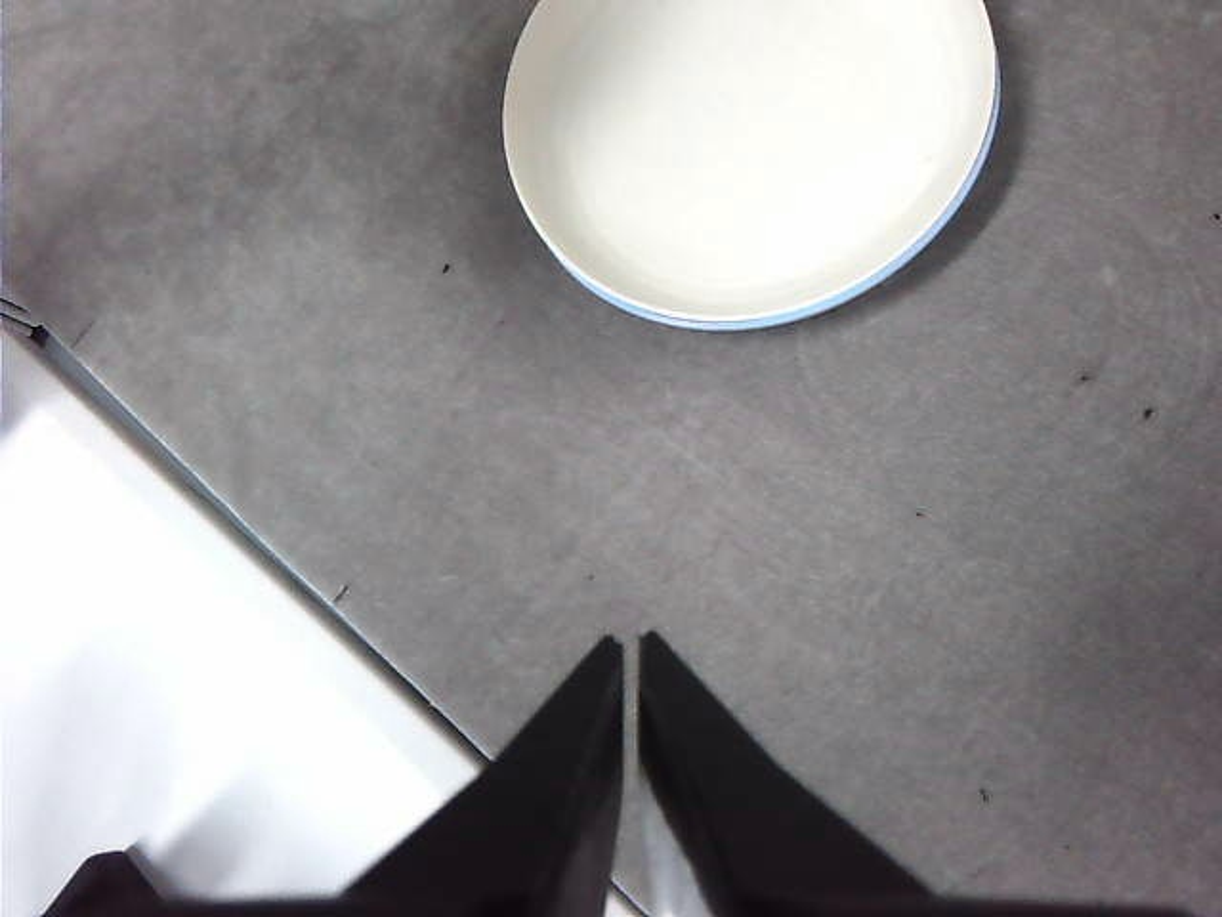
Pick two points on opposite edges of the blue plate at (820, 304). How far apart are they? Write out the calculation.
True size ~ 19.6 cm
Edges: (506, 166), (984, 166)
Size in the image = 984 - 506 = 478 px
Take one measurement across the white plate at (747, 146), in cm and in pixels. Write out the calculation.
True size ~ 19.5 cm
Edges: (508, 166), (982, 166)
Size in the image = 982 - 508 = 474 px
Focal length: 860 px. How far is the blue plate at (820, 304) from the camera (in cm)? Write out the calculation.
Depth = focal length * true size / size in the image = 860 * 19.6 / 478 = 35.3 cm
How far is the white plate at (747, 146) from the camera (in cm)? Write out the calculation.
Depth = focal length * true size / size in the image = 860 * 19.5 / 474 = 35.4 cm
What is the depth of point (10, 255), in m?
0.49
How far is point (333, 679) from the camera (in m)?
0.37
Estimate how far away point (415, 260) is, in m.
0.41
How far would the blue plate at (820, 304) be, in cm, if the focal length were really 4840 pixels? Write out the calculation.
Depth = focal length * true size / size in the image = 4840 * 19.6 / 478 = 198.5 cm
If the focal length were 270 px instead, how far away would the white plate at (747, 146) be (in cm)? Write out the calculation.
Depth = focal length * true size / size in the image = 270 * 19.5 / 474 = 11.1 cm
